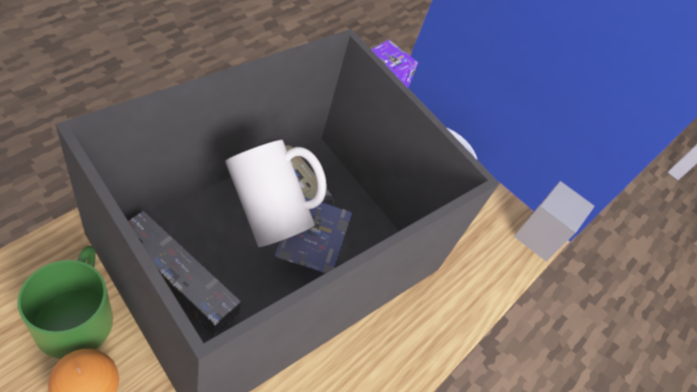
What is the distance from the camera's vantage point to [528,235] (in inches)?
36.32

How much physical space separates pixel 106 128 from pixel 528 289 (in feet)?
4.61

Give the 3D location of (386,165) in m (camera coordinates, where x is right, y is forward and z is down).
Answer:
(0.055, 0.856, -0.045)

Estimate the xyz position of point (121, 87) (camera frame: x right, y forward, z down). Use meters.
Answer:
(-0.718, 1.851, -0.344)

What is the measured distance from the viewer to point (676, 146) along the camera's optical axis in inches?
90.18

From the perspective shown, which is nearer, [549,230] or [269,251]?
[269,251]

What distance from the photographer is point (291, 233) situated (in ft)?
2.29

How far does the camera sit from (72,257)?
76.3cm

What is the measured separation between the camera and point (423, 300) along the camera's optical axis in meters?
0.84

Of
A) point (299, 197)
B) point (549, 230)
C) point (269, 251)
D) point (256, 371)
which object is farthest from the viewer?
point (549, 230)

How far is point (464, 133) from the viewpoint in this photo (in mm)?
1329

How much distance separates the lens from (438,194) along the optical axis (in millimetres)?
785

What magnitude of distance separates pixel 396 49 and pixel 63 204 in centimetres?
109.7

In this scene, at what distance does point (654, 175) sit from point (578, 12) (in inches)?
54.83

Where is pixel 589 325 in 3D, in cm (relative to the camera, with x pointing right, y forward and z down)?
(70.6, 171.8, 37.9)

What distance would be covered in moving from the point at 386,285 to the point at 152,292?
0.30 m

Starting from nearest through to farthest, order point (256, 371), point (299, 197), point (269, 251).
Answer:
1. point (256, 371)
2. point (299, 197)
3. point (269, 251)

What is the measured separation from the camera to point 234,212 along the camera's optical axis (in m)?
0.85

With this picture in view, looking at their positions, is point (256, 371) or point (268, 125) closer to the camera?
point (256, 371)

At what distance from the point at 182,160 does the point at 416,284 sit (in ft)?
1.22

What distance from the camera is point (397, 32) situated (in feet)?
7.62

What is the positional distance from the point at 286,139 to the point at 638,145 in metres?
0.63
